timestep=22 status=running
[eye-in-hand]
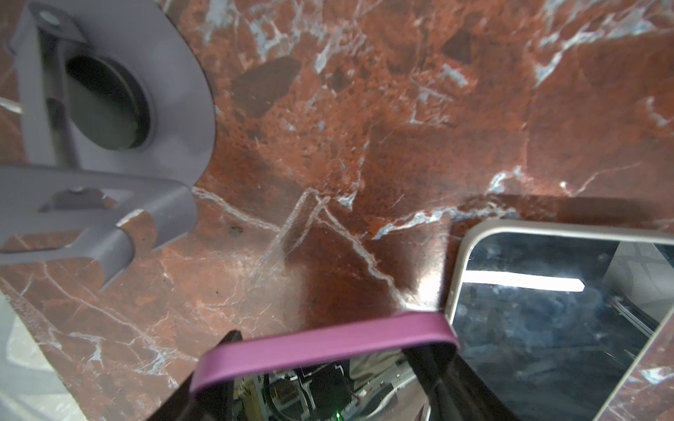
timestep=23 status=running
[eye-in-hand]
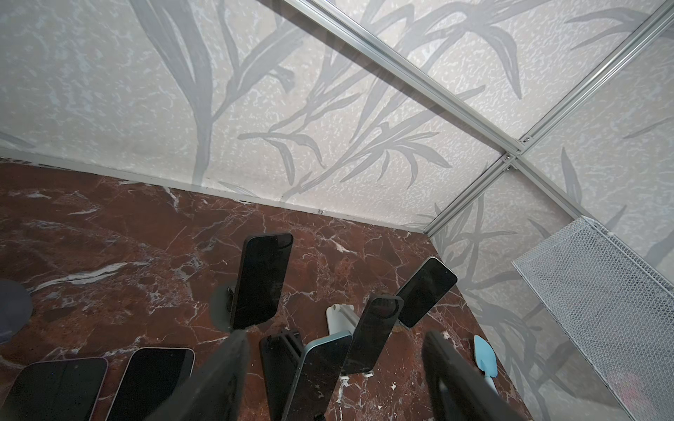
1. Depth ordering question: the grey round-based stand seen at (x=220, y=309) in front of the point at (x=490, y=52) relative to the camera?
Yes.
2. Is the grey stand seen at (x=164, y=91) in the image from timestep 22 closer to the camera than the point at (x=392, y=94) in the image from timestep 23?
Yes.
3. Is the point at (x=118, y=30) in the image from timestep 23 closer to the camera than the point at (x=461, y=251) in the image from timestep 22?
No.
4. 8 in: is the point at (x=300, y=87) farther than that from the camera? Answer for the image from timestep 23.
Yes.
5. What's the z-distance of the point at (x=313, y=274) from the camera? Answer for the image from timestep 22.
4.5 in.
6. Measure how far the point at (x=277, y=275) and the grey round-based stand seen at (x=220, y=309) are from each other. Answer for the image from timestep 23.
4.7 in.
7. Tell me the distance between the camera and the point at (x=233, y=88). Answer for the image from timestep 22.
3.5 in.
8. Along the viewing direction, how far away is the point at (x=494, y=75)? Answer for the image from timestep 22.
3.0 in.
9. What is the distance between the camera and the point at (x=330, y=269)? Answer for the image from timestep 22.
4.4 in.
